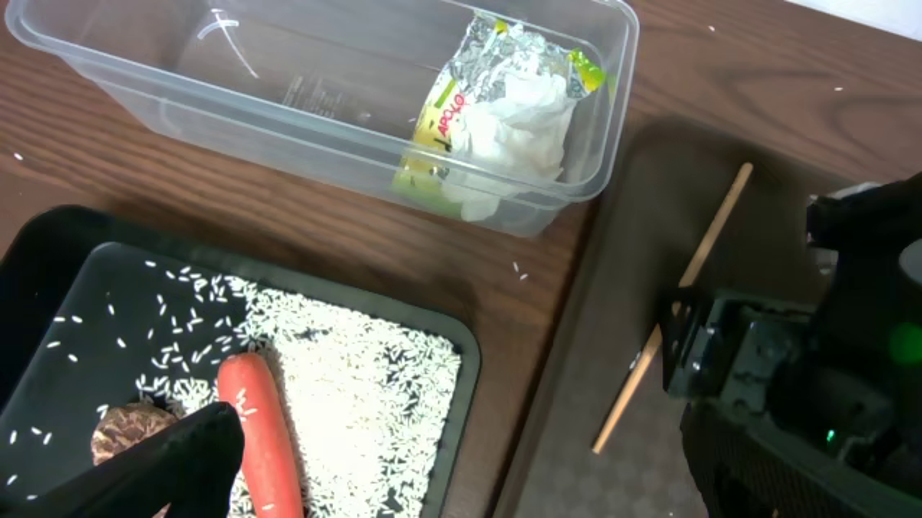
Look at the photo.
Depth-wise, along the approach, the carrot lies in front of the fingers by 13 centimetres.
The depth of the black tray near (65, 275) is 29 centimetres.
The black tray lies to the gripper's left.
The lateral offset of the carrot from the gripper fingertips is 12 centimetres to the left.
